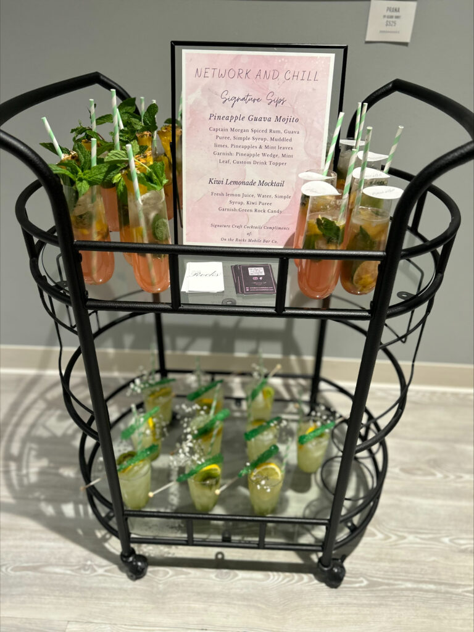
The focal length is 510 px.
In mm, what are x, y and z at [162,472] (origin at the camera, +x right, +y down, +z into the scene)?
(-215, 449, 1458)

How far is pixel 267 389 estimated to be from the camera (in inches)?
59.3

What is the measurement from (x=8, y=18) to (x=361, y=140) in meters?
0.88

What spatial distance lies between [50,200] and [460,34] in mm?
1036

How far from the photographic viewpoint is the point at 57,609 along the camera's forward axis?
3.85 ft

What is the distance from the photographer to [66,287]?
93 cm

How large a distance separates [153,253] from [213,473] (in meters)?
0.67

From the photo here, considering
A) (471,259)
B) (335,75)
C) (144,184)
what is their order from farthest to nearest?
(471,259), (335,75), (144,184)

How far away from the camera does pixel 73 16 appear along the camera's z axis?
3.94ft

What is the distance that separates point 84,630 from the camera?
44.8 inches

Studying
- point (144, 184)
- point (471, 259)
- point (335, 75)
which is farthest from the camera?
point (471, 259)

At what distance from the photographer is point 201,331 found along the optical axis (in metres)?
1.67

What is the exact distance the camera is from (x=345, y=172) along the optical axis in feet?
3.16

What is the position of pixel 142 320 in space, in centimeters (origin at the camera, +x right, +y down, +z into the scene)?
(-31, 2, 166)

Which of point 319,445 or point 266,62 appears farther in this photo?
point 319,445

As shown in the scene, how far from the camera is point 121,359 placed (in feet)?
5.75

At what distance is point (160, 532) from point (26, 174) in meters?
1.03

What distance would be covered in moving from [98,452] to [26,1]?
1.19 m

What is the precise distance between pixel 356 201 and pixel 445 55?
0.64 m

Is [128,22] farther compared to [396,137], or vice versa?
[128,22]

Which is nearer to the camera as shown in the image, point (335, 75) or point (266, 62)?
point (266, 62)

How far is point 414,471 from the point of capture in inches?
58.9

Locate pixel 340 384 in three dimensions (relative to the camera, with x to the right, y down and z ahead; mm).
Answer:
(361, 238, 1775)
